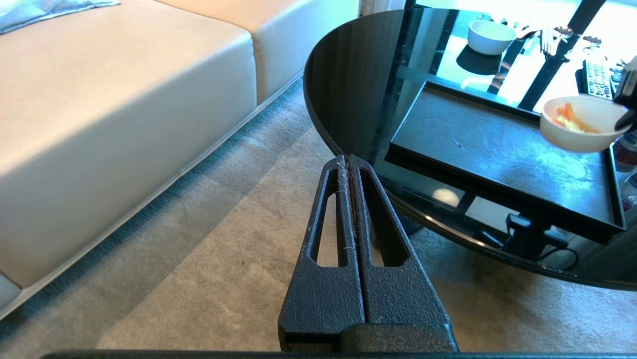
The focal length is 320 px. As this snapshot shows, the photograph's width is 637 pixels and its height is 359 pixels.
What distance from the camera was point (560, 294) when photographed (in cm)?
86.7

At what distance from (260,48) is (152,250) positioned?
680 millimetres

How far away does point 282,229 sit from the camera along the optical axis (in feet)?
3.176

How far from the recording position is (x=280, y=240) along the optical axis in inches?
37.28

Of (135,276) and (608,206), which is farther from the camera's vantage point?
(135,276)

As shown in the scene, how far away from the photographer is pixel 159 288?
83.0 centimetres

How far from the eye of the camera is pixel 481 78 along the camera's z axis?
0.765m

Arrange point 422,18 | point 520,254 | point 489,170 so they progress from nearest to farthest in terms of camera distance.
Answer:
point 520,254 < point 489,170 < point 422,18

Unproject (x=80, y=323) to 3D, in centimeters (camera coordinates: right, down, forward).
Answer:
(-56.3, 32.3, 76.6)

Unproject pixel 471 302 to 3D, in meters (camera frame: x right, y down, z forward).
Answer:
(0.396, 0.301, 0.840)

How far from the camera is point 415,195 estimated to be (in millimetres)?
500

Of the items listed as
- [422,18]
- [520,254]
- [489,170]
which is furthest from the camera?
[422,18]

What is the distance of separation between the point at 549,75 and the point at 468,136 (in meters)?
0.402

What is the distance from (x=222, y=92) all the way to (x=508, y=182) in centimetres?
76.9

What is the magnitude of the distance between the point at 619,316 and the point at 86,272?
1.394m

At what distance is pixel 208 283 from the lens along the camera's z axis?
846mm

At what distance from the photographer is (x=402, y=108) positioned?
65.8 cm

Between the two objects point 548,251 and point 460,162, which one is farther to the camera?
point 460,162

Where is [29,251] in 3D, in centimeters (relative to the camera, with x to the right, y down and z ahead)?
(-56.5, 12.5, 63.3)

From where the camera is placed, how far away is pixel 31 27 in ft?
2.694

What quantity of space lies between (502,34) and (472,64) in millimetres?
164

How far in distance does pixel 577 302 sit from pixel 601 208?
20.45 inches

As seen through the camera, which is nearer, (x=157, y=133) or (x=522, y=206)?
(x=522, y=206)
